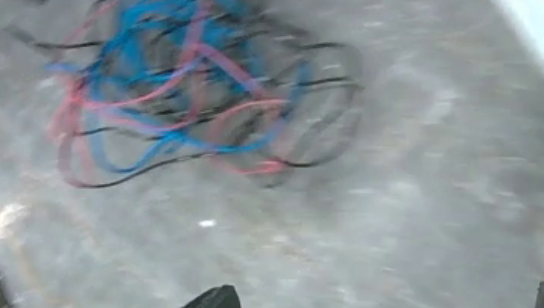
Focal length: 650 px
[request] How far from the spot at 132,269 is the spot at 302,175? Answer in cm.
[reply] 10.5 centimeters
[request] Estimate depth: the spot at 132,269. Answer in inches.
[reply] 13.7 inches
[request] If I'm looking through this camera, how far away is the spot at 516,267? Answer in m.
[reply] 0.259 meters
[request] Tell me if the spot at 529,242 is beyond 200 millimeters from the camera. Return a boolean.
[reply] True
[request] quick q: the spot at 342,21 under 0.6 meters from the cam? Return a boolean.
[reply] True
